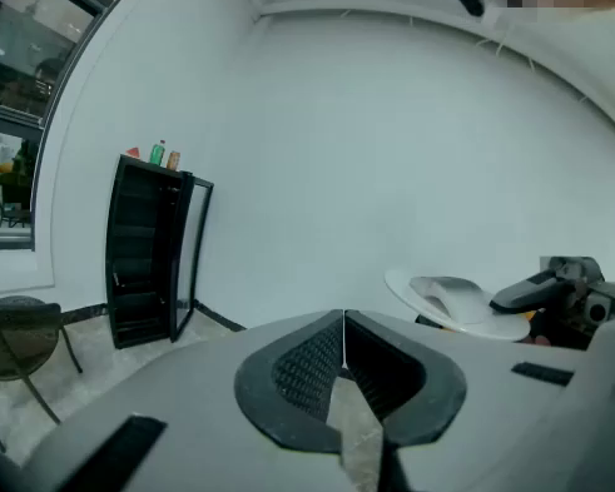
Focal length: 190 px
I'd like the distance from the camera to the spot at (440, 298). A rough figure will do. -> 15 cm
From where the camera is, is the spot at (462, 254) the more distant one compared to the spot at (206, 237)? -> no
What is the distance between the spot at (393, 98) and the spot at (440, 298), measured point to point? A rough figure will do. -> 123 cm
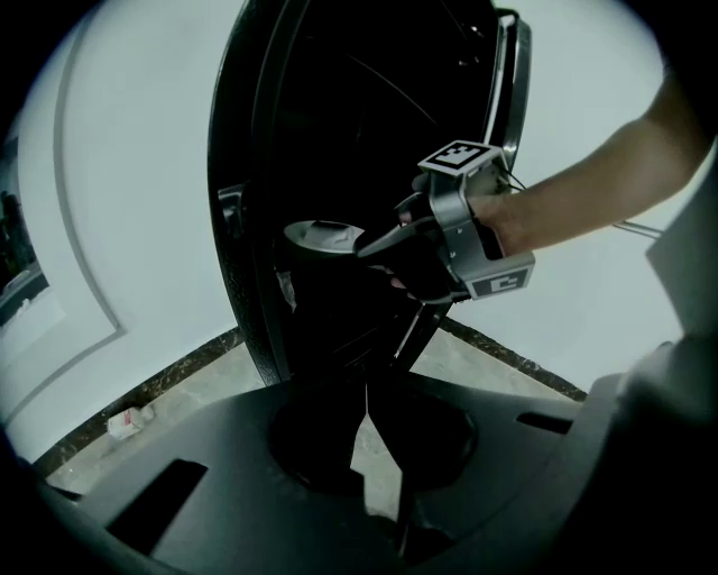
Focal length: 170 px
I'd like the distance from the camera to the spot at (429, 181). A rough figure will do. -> 13 cm
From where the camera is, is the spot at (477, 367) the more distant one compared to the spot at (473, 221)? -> yes
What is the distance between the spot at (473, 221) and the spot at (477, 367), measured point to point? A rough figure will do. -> 78 cm
